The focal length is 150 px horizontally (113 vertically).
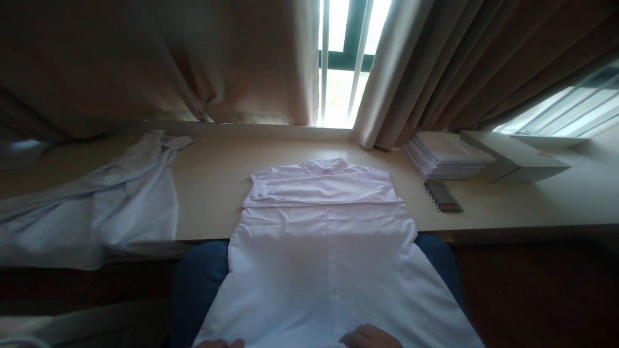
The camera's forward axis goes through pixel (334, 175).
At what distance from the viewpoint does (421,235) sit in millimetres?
424

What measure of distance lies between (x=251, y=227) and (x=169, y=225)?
0.22 m

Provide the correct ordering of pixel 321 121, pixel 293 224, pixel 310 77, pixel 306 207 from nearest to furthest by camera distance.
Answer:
pixel 293 224 → pixel 306 207 → pixel 310 77 → pixel 321 121

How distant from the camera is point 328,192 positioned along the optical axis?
0.51 m

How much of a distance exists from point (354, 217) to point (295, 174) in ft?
0.95

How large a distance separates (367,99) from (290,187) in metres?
0.54

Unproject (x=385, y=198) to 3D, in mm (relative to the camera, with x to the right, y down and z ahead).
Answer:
(166, 100, 503)

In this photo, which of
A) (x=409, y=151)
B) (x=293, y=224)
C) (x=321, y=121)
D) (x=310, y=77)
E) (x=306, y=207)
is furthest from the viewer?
(x=321, y=121)

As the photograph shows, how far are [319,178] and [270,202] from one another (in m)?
0.20

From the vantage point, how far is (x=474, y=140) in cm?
70.6

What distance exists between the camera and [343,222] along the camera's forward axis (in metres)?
0.44

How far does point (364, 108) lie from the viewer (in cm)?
64.2

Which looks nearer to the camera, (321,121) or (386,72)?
(386,72)

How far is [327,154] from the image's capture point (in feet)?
2.99

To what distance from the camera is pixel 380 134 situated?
0.67 m

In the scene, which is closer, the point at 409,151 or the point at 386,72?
the point at 386,72

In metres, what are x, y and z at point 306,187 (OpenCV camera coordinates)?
(-0.099, 0.056, 0.523)

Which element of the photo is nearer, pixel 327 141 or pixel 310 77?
pixel 310 77

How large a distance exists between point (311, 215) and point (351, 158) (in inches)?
21.79

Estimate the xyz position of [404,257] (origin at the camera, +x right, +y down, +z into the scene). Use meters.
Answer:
(0.173, 0.271, 0.381)

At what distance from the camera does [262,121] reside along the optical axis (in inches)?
29.77

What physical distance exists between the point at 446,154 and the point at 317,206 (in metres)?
0.52

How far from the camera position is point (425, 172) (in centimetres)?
60.8
